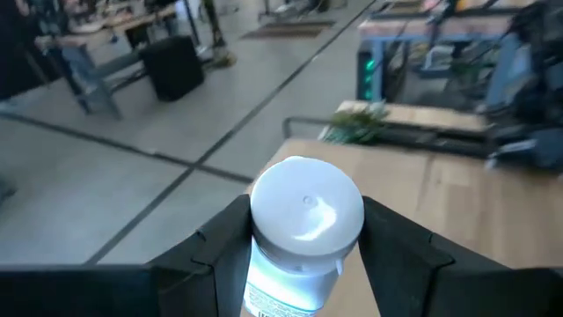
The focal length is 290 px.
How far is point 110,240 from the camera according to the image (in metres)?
1.658

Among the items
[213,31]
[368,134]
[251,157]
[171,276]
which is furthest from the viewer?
[213,31]

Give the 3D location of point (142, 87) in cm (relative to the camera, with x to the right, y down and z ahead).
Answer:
(-186.9, -97.4, 377.0)

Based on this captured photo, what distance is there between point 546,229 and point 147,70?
3446 mm

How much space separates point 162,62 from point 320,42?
7.403ft

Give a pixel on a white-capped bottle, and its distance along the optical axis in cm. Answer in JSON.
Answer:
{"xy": [306, 214], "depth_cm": 8.5}

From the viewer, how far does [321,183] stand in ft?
0.301

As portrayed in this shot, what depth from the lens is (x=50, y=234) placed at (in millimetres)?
1777

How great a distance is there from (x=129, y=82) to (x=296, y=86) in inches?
90.53

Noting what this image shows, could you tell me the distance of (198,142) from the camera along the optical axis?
2447 millimetres

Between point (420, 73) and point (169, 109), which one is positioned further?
point (169, 109)

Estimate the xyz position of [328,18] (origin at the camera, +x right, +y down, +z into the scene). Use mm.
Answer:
(816, -2579, 5124)

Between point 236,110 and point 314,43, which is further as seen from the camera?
point 314,43

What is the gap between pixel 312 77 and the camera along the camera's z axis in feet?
10.506

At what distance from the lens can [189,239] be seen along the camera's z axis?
0.069m

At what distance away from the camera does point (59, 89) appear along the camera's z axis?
409.9 centimetres

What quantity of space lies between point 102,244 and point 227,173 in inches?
33.85

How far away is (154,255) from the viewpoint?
1517 millimetres
